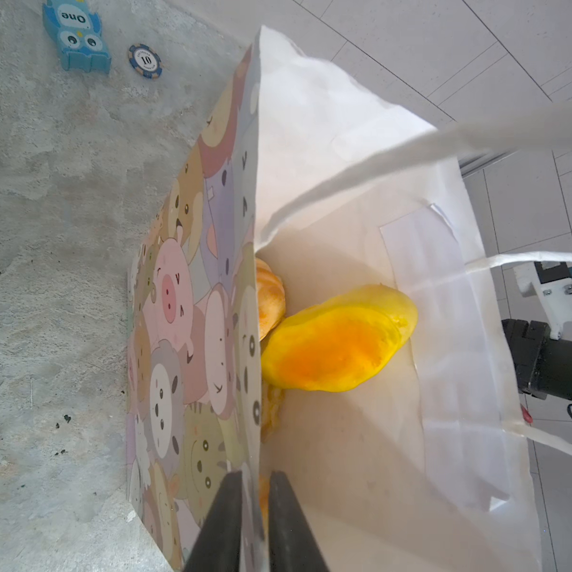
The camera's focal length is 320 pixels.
How far away from the fingertips is the smooth yellow bun? Answer in m. Roughly is fine. Just the number.
0.13
What's the straight-line gap from fingertip to the paper bag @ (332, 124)? Answer in m. Roughly is fine. Just the number.
0.15
Lateral shift needed to align the end effector with the blue owl toy? Answer in m. Roughly is fine.
left: 0.18
How big is the gap between the gripper tips and the poker chip? Answer in m. Roughly is fine. Just the number.
0.45
In its own camera frame, must the tool tip rise or drop to point straight at the blue owl toy?
up
